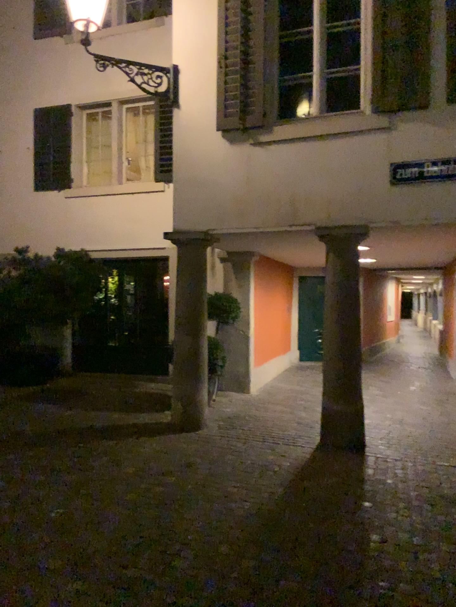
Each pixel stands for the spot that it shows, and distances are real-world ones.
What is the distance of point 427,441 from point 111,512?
3.14m

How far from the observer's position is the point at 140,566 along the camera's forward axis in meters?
2.80

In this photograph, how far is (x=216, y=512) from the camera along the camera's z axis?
3479mm

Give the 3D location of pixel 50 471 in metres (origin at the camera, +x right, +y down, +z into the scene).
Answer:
(-1.45, 1.43, 4.11)

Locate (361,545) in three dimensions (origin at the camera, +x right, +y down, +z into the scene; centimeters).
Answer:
(82, 153, 308)

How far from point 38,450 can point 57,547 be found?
1.73 m

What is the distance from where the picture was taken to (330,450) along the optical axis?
4.73 metres

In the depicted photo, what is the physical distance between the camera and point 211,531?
321cm

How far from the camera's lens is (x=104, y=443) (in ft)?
16.0

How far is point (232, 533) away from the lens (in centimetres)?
318

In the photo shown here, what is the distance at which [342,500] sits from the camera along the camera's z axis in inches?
146

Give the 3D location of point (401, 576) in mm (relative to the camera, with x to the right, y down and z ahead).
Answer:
(966, 1550, 2779)

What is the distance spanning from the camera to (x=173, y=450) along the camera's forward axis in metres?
4.74

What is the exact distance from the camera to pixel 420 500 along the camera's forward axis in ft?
12.2
